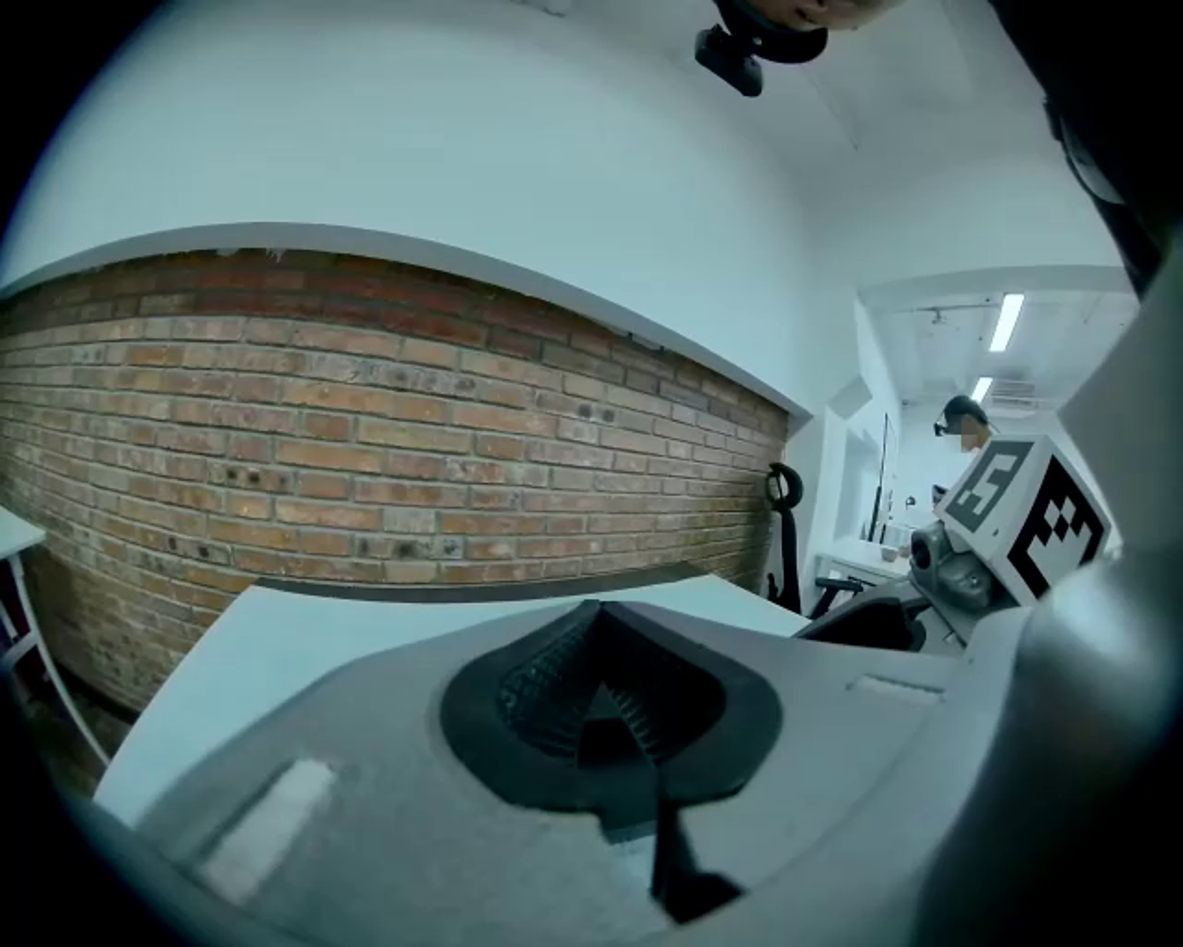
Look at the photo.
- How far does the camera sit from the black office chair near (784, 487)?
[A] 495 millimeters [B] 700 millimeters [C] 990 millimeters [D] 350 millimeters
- [C] 990 millimeters
